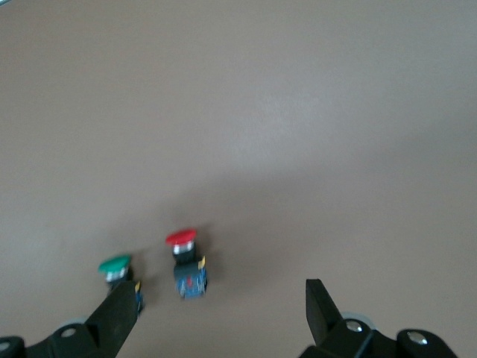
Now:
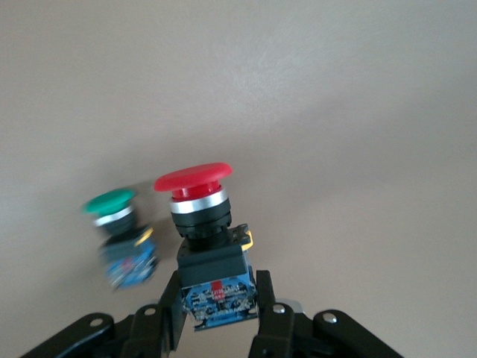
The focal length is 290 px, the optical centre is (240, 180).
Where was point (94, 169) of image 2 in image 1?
[107, 239]
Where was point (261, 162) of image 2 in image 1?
[217, 240]
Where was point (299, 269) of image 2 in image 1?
[246, 320]
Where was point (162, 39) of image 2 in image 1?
[155, 159]
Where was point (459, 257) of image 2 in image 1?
[371, 320]
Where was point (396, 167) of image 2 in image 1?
[315, 248]
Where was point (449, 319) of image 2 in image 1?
out of view
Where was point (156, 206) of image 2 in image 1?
[146, 267]
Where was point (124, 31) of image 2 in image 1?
[133, 155]
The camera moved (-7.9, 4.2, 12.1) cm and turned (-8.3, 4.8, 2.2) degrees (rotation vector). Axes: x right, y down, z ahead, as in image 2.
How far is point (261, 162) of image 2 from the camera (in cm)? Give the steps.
Match in image 1: (217, 240)
Lens distortion: small
Corrected for the turn = (217, 240) rotated by (8.3, -4.8, -2.2) degrees = (194, 199)
Disparity in x = 194 - 261 = -67 px
Pixels from centre = 194 - 240 = -46 px
Depth = (focal length * move right - pixels from centre * move ahead) / disparity = (290 * (-7.9) - (-46) * 12.1) / (-67) = (-2291 - (-556.6)) / (-67) = -1734.4 / (-67) = 25.9 cm
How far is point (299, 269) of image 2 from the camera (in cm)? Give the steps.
Match in image 1: (246, 320)
Lens distortion: small
Corrected for the turn = (246, 320) rotated by (8.3, -4.8, -2.2) degrees = (226, 272)
Disparity in x = 226 - 299 = -73 px
Pixels from centre = 226 - 240 = -14 px
Depth = (focal length * move right - pixels from centre * move ahead) / disparity = (290 * (-7.9) - (-14) * 12.1) / (-73) = (-2291 - (-169.4)) / (-73) = -2121.6 / (-73) = 29.1 cm
